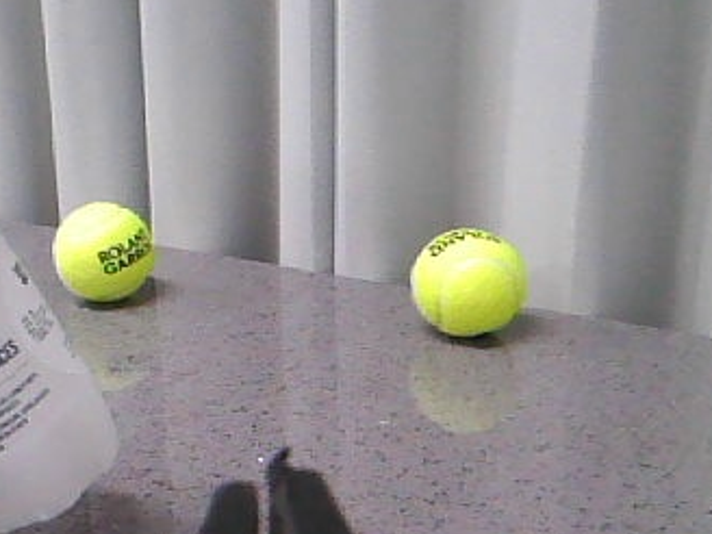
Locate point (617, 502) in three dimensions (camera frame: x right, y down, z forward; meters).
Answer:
(0.116, 0.105, 0.494)

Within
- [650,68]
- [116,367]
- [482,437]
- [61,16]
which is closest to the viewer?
[482,437]

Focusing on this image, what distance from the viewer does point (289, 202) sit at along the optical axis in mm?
777

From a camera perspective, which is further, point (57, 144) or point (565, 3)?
point (57, 144)

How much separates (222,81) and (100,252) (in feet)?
0.560

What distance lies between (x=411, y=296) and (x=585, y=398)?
178 mm

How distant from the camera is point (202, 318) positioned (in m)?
0.700

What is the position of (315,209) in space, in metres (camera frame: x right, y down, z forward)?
(-0.029, -0.041, 0.767)

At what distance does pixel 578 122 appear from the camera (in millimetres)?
674

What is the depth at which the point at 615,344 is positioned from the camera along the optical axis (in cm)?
66.6

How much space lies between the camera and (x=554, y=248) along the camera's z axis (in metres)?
0.706

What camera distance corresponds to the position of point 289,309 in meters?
0.715

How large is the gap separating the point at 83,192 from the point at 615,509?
528 millimetres

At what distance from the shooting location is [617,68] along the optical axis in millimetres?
662

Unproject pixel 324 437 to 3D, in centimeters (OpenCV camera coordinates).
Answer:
(-1.6, 8.7, 54.4)

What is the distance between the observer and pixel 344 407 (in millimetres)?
579

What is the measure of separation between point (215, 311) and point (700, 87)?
1.090ft

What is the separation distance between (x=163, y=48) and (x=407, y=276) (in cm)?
24.2

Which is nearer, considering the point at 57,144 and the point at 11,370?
the point at 11,370

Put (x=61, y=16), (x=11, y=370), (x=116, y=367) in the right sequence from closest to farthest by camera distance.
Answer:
(x=11, y=370), (x=116, y=367), (x=61, y=16)

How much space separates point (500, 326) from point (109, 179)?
0.355 m

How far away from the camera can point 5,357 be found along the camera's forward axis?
0.377 metres

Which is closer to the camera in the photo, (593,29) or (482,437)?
(482,437)
